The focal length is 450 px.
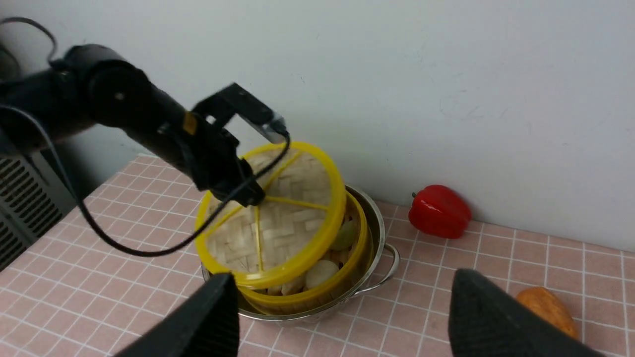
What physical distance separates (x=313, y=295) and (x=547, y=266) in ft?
1.118

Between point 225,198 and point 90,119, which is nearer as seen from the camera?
point 90,119

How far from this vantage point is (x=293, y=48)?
0.660m

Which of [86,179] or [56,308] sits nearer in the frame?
[56,308]

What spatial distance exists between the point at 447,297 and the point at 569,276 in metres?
0.170

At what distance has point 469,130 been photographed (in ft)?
2.071

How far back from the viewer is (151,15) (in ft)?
2.404

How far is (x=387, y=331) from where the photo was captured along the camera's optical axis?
24.42 inches

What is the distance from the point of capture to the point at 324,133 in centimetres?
75.2

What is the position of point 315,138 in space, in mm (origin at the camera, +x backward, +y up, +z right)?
(-769, 83, -19)

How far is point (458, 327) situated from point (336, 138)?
0.650 m

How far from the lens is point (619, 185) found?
593mm

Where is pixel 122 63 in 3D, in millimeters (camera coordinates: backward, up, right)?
(-392, 107, -177)

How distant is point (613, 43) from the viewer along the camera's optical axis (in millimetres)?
483

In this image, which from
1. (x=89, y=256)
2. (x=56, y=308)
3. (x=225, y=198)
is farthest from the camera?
(x=89, y=256)

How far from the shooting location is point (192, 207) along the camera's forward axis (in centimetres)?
88.1

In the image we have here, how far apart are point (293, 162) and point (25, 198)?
0.727 m

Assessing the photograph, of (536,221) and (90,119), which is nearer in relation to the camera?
(90,119)

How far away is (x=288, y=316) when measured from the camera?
593mm

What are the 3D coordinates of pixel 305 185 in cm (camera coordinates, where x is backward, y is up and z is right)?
(-61.2, 0.2, -2.9)

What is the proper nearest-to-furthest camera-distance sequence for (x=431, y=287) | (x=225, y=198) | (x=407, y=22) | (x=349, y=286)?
(x=225, y=198), (x=407, y=22), (x=349, y=286), (x=431, y=287)

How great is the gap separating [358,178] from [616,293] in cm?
41.2

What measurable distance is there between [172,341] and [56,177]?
115.3 centimetres
